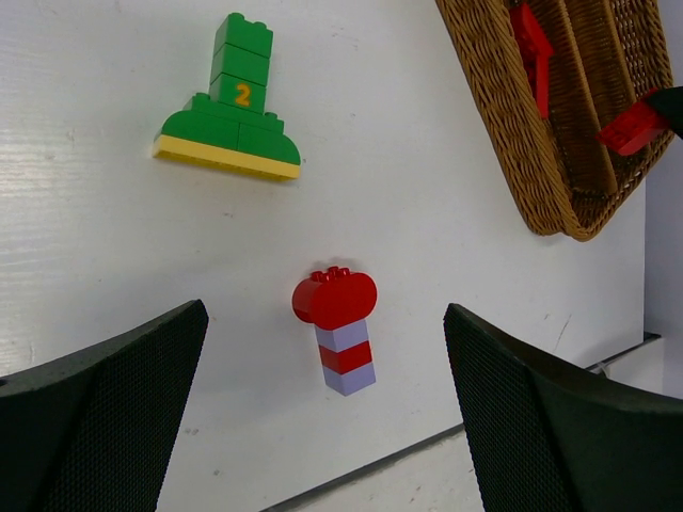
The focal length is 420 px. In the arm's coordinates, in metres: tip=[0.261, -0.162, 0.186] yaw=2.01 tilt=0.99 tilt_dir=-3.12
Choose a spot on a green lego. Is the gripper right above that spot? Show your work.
Green lego: at (233, 61)
Spot straight below the gripper: (203, 279)
Error right in the image ~ 0.008 m
Error up in the image ~ 0.144 m
Image right, in the arm's axes = (cos(yaw), sin(yaw)) = (cos(2.01), sin(2.01)) = (-0.425, 0.905)
Image up, in the arm's axes = (-sin(yaw), cos(yaw)) = (-0.905, -0.425)
Move = error right * image right + error up * image up = 0.008 * (-0.425, 0.905) + 0.144 * (-0.905, -0.425) = (-0.134, -0.054) m
Target = tip + move = (0.261, -0.162) + (-0.134, -0.054) = (0.127, -0.216) m
Length of the move = sqrt((-0.134)**2 + (-0.054)**2) = 0.144 m
Lined up (within 0.02 m)? 0.144 >= 0.02, so no
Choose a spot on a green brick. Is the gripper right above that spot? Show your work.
Green brick: at (228, 90)
Spot straight below the gripper: (203, 279)
Error right in the image ~ 0.005 m
Error up in the image ~ 0.124 m
Image right, in the arm's axes = (cos(yaw), sin(yaw)) = (cos(2.01), sin(2.01)) = (-0.425, 0.905)
Image up, in the arm's axes = (-sin(yaw), cos(yaw)) = (-0.905, -0.425)
Move = error right * image right + error up * image up = 0.005 * (-0.425, 0.905) + 0.124 * (-0.905, -0.425) = (-0.114, -0.048) m
Target = tip + move = (0.261, -0.162) + (-0.114, -0.048) = (0.147, -0.210) m
Length of the move = sqrt((-0.114)**2 + (-0.048)**2) = 0.124 m
Lined up (within 0.02 m)? 0.124 >= 0.02, so no
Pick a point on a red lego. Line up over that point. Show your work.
Red lego: at (337, 298)
Spot straight below the gripper: (203, 279)
Error right in the image ~ 0.093 m
Error up in the image ~ -0.014 m
Image right, in the arm's axes = (cos(yaw), sin(yaw)) = (cos(2.01), sin(2.01)) = (-0.425, 0.905)
Image up, in the arm's axes = (-sin(yaw), cos(yaw)) = (-0.905, -0.425)
Move = error right * image right + error up * image up = 0.093 * (-0.425, 0.905) + (-0.014) * (-0.905, -0.425) = (-0.027, 0.090) m
Target = tip + move = (0.261, -0.162) + (-0.027, 0.090) = (0.234, -0.072) m
Length of the move = sqrt((-0.027)**2 + 0.090**2) = 0.094 m
Lined up before moving (within 0.02 m)? 0.094 >= 0.02, so no
